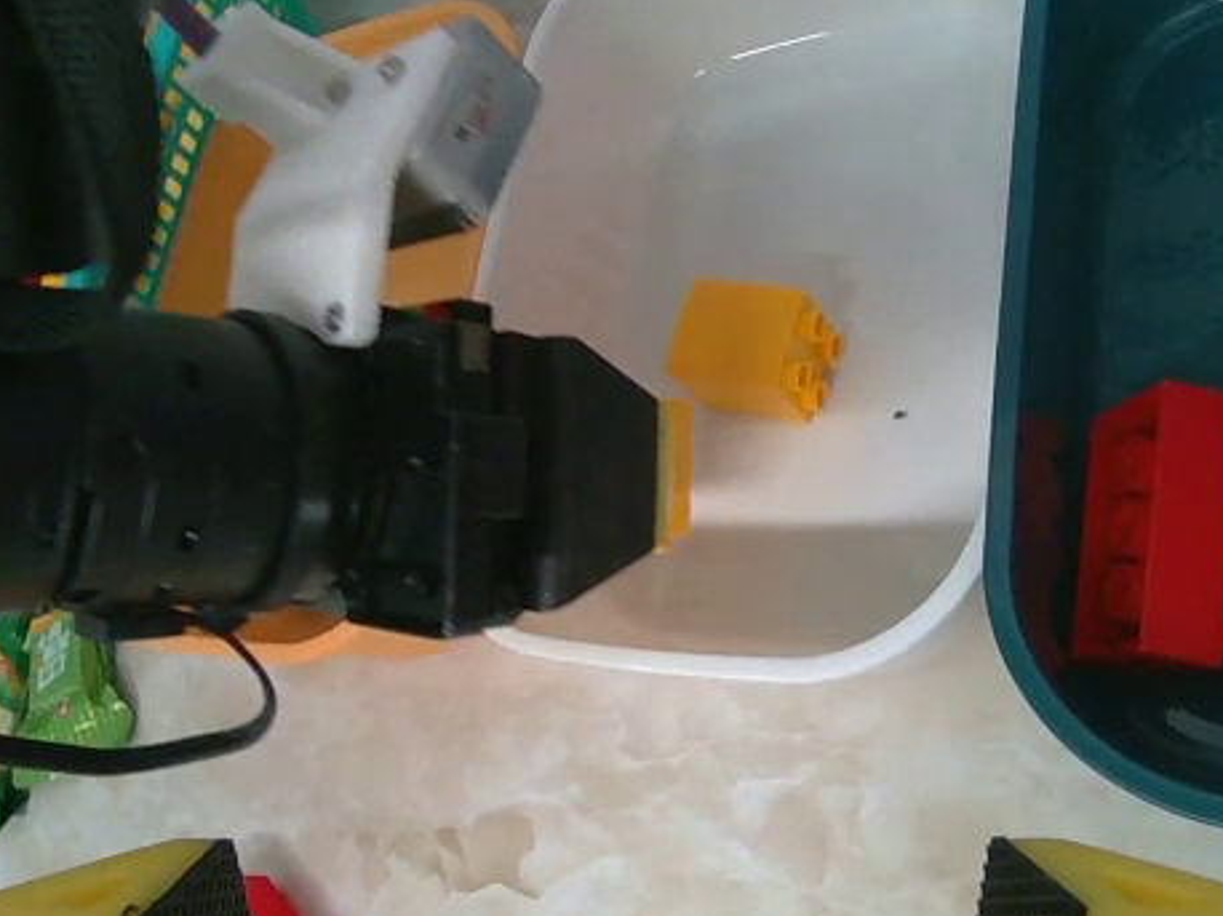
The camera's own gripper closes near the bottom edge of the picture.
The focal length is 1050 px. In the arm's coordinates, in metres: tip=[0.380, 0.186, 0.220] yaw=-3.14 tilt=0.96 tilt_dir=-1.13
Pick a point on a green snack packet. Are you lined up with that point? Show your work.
Green snack packet: pixel (78, 709)
Where the gripper would land if lowered straight down: (1038, 906)
Offset right in the image ≈ -0.378 m
Offset up in the image ≈ 0.082 m
Image right, in the arm's axes = (cos(yaw), sin(yaw)) = (cos(-3.14), sin(-3.14)) = (-1.000, -0.002)
Image up, in the arm's axes = (-sin(yaw), cos(yaw)) = (0.002, -1.000)
Move = offset right × image right + offset up × image up = -0.378 × (-1.000, -0.002) + 0.082 × (0.002, -1.000) = (0.378, -0.081) m
New position = tip + move = (0.380, 0.186) + (0.378, -0.081) = (0.758, 0.105) m
Distance to move = √(0.378² + (-0.081)²) = 0.387 m
Lined up (within 0.02 m)? 0.387 ≥ 0.02, so no
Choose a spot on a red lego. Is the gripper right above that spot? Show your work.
Red lego: pixel (1162, 503)
Where the gripper would land if lowered straight down: (1038, 906)
Offset right in the image ≈ 0.046 m
Offset up in the image ≈ 0.085 m
Image right, in the arm's axes = (cos(yaw), sin(yaw)) = (cos(-3.14), sin(-3.14)) = (-1.000, -0.002)
Image up, in the arm's axes = (-sin(yaw), cos(yaw)) = (0.002, -1.000)
Move = offset right × image right + offset up × image up = 0.046 × (-1.000, -0.002) + 0.085 × (0.002, -1.000) = (-0.046, -0.085) m
New position = tip + move = (0.380, 0.186) + (-0.046, -0.085) = (0.334, 0.101) m
Distance to move = √((-0.046)² + (-0.085)²) = 0.097 m
Lined up (within 0.02 m)? 0.097 ≥ 0.02, so no
